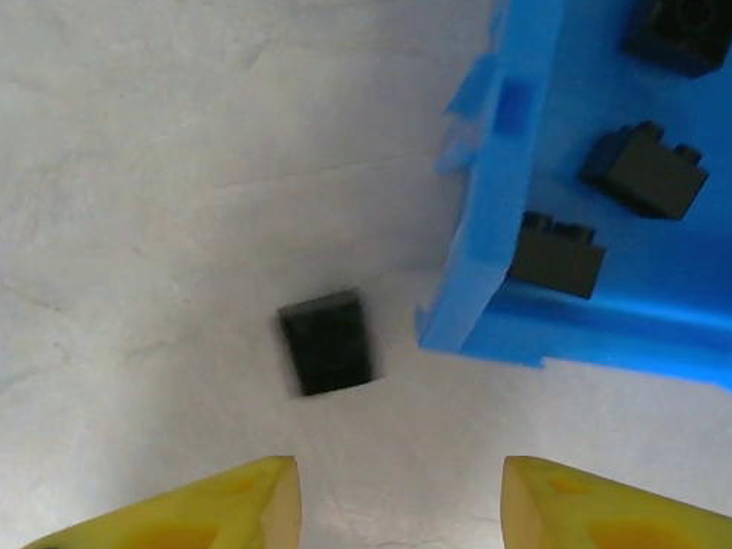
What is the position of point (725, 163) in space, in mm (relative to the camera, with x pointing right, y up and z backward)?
(143, 44, -222)

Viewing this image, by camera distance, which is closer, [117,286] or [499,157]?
[499,157]

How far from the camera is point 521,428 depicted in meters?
0.240

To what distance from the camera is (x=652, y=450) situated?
0.787 ft

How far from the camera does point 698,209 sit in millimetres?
224

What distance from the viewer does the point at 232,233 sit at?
233mm

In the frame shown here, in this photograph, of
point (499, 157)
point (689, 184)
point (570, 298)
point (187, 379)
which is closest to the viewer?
point (499, 157)

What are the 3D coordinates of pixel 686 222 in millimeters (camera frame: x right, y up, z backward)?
(129, 21, -225)

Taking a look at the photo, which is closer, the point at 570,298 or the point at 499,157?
the point at 499,157

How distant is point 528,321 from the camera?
0.180 meters

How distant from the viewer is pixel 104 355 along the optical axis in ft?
0.789

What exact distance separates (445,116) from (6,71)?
0.558 feet

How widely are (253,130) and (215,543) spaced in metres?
0.185

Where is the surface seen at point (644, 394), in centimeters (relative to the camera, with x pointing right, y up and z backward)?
(11.6, -5.0, -23.7)

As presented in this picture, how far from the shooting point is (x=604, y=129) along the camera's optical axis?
0.728 ft

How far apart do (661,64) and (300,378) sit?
0.183 meters

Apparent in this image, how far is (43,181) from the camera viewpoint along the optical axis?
232 mm

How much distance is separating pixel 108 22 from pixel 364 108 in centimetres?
10.3

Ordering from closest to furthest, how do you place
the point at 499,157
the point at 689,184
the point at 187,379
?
the point at 499,157 < the point at 689,184 < the point at 187,379

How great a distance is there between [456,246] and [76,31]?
0.183m

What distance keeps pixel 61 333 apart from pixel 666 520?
234 mm

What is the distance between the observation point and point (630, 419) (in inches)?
9.39

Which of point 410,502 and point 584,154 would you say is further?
point 410,502
